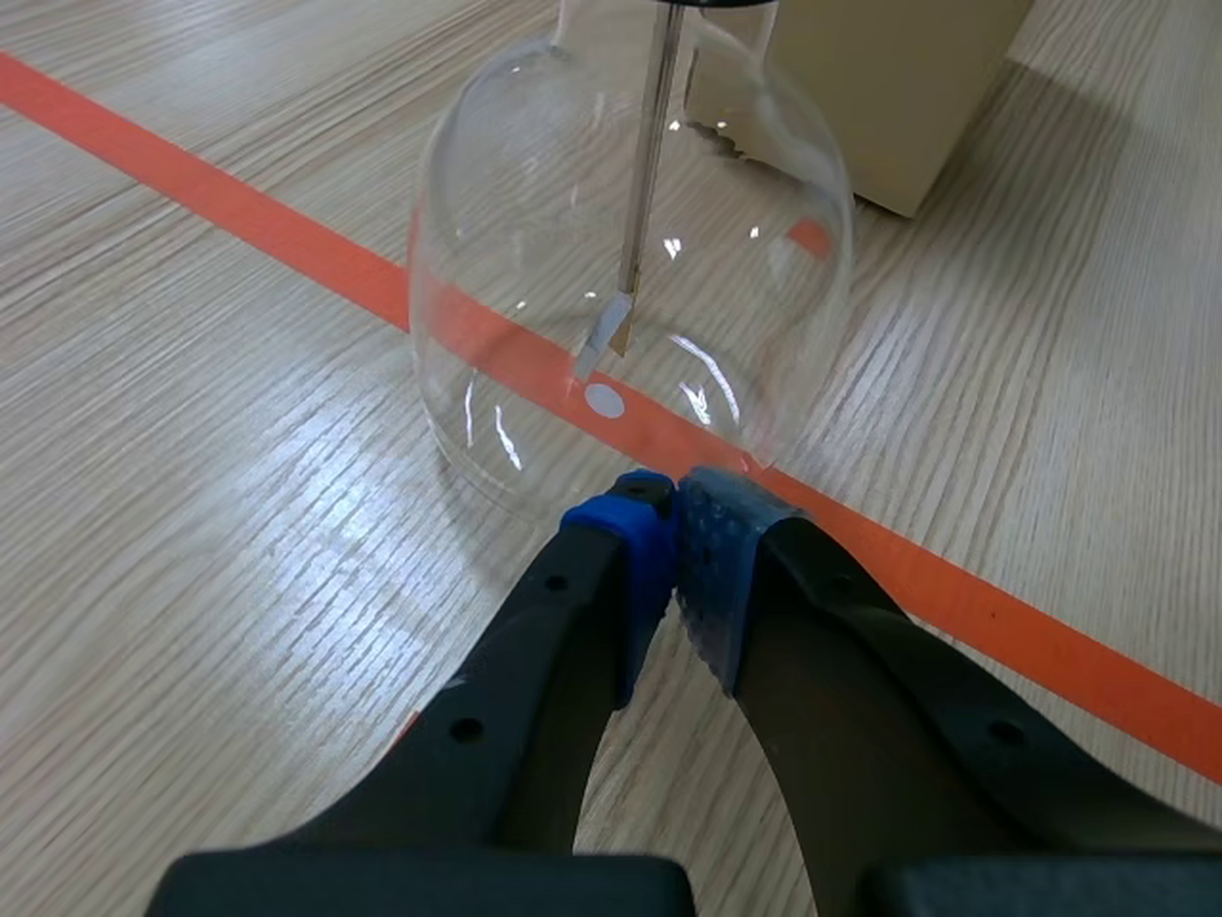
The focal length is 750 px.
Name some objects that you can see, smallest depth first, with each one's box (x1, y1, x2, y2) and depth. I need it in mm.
1. red tape strip: [0, 55, 1222, 783], 177 mm
2. cardboard box: [685, 0, 1033, 216], 244 mm

